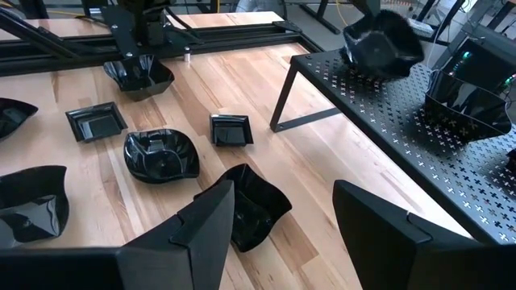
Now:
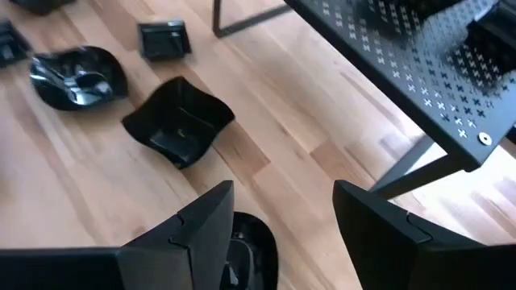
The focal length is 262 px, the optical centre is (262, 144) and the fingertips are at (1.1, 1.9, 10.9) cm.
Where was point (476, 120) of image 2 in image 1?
out of view
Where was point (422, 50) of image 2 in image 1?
[468, 169]
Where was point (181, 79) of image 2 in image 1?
[245, 165]
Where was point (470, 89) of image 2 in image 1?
out of view
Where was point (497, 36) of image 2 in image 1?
out of view
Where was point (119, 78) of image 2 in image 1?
[192, 159]
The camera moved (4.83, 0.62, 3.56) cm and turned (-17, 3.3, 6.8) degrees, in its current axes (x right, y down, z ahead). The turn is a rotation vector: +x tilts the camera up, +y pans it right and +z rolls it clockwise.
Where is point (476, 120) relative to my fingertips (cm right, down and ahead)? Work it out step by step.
Same point in image 1: out of view, so can't triangulate
Depth ≈ 19.5 cm
Right of the camera ≈ 16.1 cm
Down from the camera ≈ -1.8 cm
From the fingertips = (right, down, depth) − fingertips = (16.1, -1.8, 19.5) − (1.1, 1.9, 10.9) = (15.0, -3.7, 8.6) cm
If I closed now, would that point be between the fingertips? no
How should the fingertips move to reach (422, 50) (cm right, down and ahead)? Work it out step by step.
Same point in image 1: (468, 169)
Lens distortion: small, but there's too little parallax to triangulate reliably
Depth ≈ 22.4 cm
Right of the camera ≈ 13.8 cm
Down from the camera ≈ -8.2 cm
From the fingertips = (right, down, depth) − fingertips = (13.8, -8.2, 22.4) − (1.1, 1.9, 10.9) = (12.7, -10.1, 11.5) cm
If I closed now, would that point be between the fingertips? no
